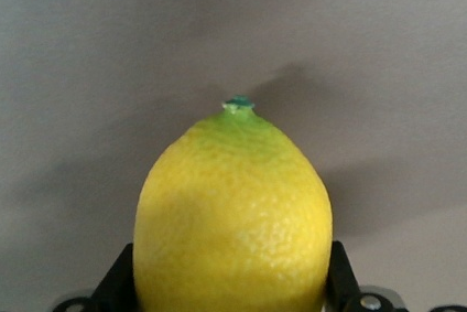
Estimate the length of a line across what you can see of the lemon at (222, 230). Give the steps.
True span ≈ 5.8 cm
Endpoints: (134, 230), (330, 230)
Span in the image = 330 - 134 = 196 px
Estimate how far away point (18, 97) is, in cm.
15.2
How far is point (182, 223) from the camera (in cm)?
11.6
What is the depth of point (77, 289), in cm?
19.2
